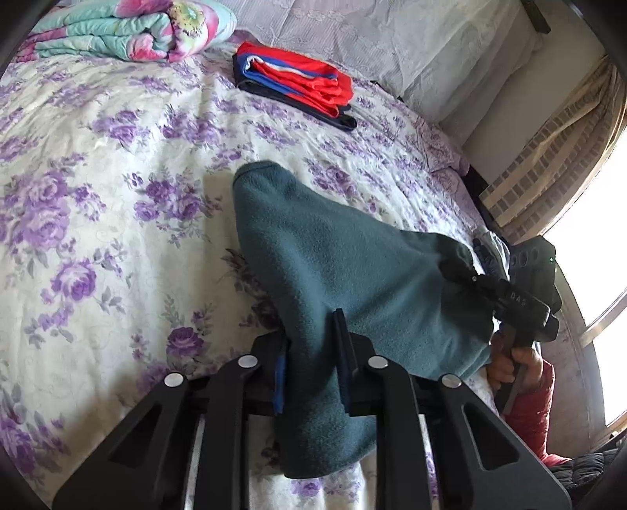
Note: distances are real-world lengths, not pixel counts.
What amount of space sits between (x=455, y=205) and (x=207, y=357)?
78.9cm

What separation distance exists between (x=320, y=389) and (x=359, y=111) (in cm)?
67.4

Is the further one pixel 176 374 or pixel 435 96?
pixel 435 96

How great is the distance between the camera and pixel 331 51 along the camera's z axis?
52.1 cm

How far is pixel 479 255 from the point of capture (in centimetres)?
48.5

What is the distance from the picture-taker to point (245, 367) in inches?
2.87

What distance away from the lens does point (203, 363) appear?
0.09 meters

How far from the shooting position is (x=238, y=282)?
0.401 feet

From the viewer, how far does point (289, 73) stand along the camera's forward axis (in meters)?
0.33

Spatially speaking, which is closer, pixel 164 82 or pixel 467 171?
pixel 164 82

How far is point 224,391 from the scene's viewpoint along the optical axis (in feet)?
0.20

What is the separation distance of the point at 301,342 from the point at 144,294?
72mm

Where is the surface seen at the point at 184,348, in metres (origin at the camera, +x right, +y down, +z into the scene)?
(-0.054, 0.039, 0.087)

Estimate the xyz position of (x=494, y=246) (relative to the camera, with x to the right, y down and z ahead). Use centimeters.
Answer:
(46.0, -2.7, 47.4)

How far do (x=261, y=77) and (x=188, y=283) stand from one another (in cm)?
36.6

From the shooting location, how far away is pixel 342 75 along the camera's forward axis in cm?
40.7

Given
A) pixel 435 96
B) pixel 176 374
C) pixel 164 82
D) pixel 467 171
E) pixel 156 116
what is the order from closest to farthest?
pixel 176 374
pixel 156 116
pixel 164 82
pixel 435 96
pixel 467 171
